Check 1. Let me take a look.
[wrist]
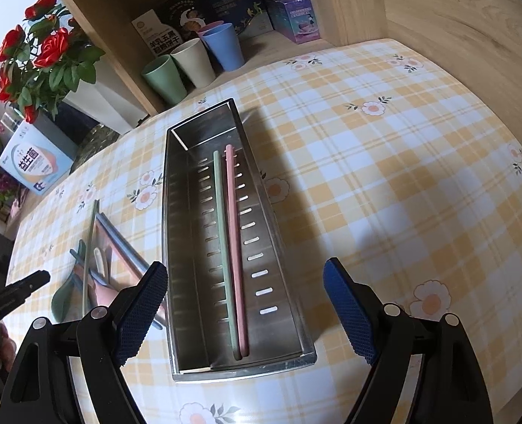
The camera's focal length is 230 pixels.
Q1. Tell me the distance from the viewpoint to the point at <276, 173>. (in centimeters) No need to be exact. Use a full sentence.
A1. The depth of the point at <276, 173> is 24 cm.

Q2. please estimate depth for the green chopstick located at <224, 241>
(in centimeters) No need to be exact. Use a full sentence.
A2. The image puts the green chopstick located at <224, 241> at a depth of 21 cm.

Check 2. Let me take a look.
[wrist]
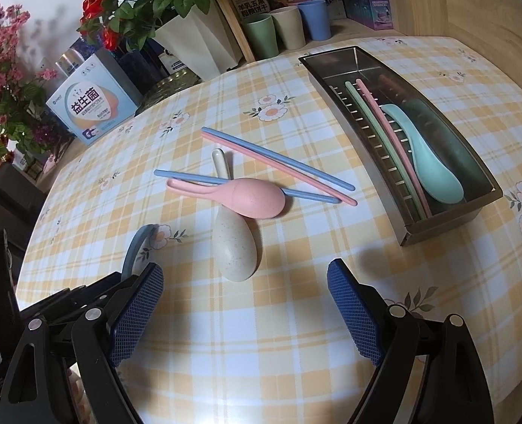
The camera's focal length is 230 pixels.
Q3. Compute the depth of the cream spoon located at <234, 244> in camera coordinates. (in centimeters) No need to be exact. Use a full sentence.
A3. The camera is separated from the cream spoon located at <234, 244> by 18 cm.

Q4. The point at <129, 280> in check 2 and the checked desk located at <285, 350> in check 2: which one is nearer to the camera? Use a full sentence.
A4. The nearer to the camera, of the point at <129, 280> in check 2 and the checked desk located at <285, 350> in check 2, is the checked desk located at <285, 350> in check 2.

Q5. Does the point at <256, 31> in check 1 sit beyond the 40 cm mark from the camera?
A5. yes

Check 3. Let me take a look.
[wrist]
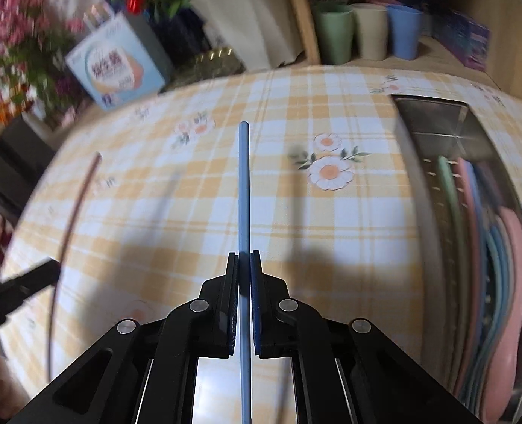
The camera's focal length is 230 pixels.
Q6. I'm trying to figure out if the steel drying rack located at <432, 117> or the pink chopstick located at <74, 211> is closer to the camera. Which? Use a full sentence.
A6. From the camera's viewpoint, the closer of the steel drying rack located at <432, 117> and the pink chopstick located at <74, 211> is the steel drying rack.

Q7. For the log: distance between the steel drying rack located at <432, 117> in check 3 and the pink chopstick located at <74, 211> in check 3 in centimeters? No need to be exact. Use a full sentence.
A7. The actual distance between the steel drying rack located at <432, 117> in check 3 and the pink chopstick located at <74, 211> in check 3 is close to 48 cm.

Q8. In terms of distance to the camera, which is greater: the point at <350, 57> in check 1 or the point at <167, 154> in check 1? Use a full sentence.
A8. Comparing the point at <350, 57> in check 1 with the point at <167, 154> in check 1, the object at greater depth is the point at <350, 57> in check 1.

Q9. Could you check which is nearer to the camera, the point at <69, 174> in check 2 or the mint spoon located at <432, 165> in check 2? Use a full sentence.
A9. Measured from the camera, the closer of the point at <69, 174> in check 2 and the mint spoon located at <432, 165> in check 2 is the mint spoon located at <432, 165> in check 2.

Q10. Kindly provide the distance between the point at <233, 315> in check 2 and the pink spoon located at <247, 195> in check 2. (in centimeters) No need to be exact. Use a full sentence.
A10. A string stretched from the point at <233, 315> in check 2 to the pink spoon located at <247, 195> in check 2 would measure 10 cm.

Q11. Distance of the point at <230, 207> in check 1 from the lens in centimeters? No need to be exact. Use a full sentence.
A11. The point at <230, 207> in check 1 is at a depth of 23 cm.

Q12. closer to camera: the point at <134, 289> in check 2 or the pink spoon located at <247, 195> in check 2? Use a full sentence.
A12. When the point at <134, 289> in check 2 and the pink spoon located at <247, 195> in check 2 are compared by distance to the camera, the closer is the point at <134, 289> in check 2.

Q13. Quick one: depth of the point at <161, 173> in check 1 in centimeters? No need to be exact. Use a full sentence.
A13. Along the camera's viewing axis, the point at <161, 173> in check 1 is 30 cm out.

